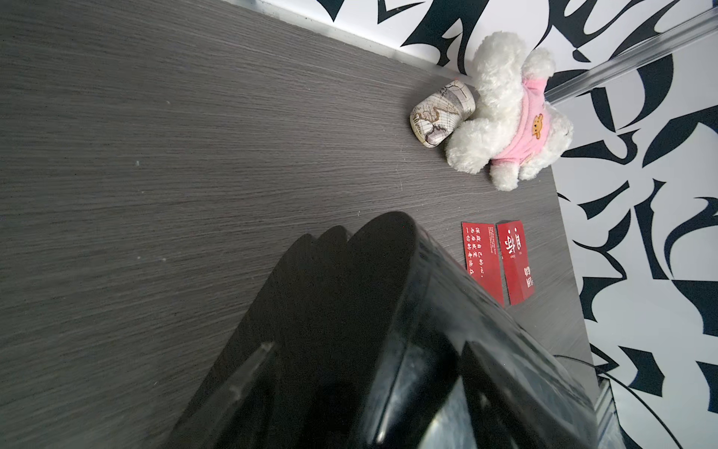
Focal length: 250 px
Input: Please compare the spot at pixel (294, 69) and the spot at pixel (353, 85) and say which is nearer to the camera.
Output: spot at pixel (294, 69)
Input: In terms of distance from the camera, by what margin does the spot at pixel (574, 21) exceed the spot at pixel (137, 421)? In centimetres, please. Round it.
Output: 29
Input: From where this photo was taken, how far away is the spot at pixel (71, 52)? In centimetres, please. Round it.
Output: 19
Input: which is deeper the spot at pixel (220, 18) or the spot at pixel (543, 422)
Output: spot at pixel (220, 18)
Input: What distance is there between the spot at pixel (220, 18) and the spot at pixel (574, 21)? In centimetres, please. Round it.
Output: 59
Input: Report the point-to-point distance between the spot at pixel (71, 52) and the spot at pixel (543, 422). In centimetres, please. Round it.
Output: 34
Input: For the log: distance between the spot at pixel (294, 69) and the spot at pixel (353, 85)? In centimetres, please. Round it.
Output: 8
